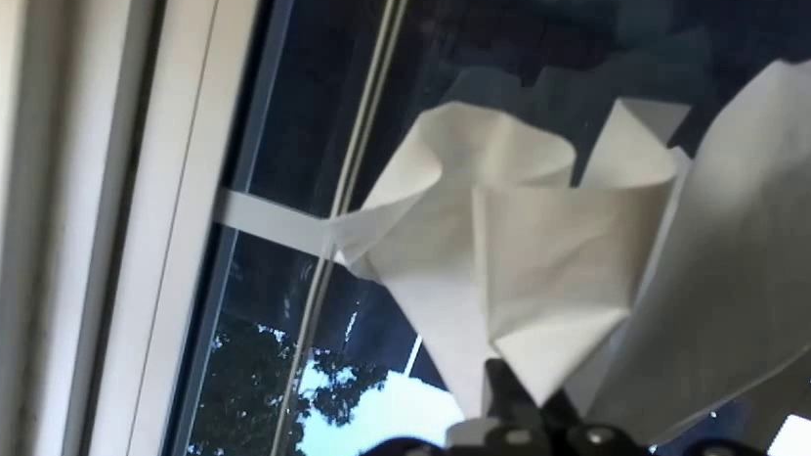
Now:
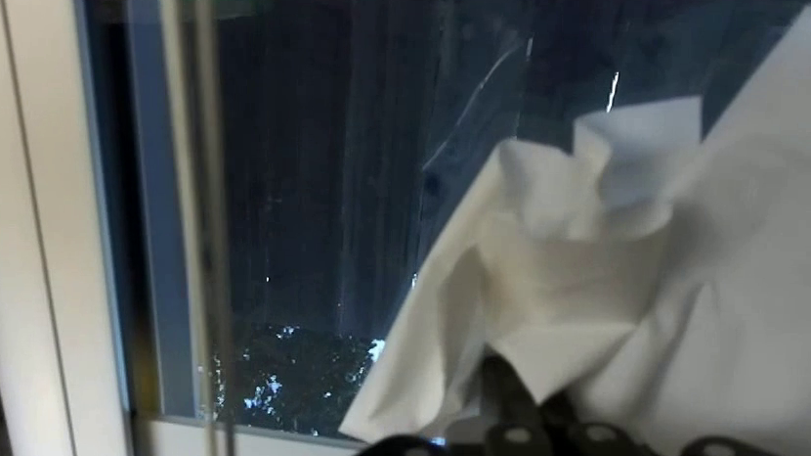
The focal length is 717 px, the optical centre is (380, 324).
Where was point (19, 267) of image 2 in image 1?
[177, 50]
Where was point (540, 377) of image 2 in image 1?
moved
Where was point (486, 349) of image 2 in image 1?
moved
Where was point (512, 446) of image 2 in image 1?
on the gripper
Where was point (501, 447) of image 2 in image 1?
on the gripper
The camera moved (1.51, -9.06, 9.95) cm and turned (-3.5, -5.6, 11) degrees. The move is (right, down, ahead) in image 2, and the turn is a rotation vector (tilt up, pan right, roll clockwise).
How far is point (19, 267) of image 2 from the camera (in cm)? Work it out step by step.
Same point in image 1: (177, 50)
Lens distortion: small
With the camera's turn undone = (177, 50) rotated by (3.5, 5.6, -11) degrees = (195, 44)
Parallax in y = 44 - 267 = -223 px
Pixels from centre = 44 - 324 = -280 px
Depth = (focal length * move down - pixels from centre * move ahead) / parallax = (717 * (-9.06) - (-280) * 9.95) / (-223) = (-6496.02 - (-2786)) / (-223) = -3710.02 / (-223) = 16.6 cm
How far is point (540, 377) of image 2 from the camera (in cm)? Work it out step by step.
Same point in image 1: it moved, so can't triangulate
Depth by eye ~ 14.6 cm
